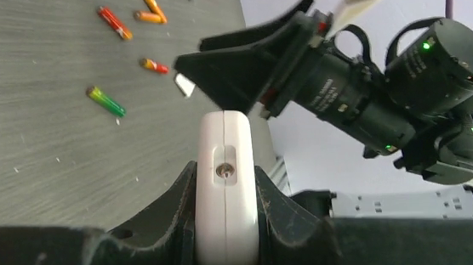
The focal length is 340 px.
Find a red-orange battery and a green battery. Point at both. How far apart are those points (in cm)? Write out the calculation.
Red-orange battery: at (105, 12), depth ≈ 33.1 cm
Green battery: at (94, 93), depth ≈ 29.9 cm
Gap in the image plane ≈ 8.4 cm
Depth gap = 33.1 - 29.9 = 3.2 cm
Total distance = sqrt(gap in the image plane^2 + depth gap^2) = sqrt(8.4^2 + 3.2^2) = 9.0 cm
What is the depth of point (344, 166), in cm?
82.0
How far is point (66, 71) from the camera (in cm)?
28.4
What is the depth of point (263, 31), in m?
0.316
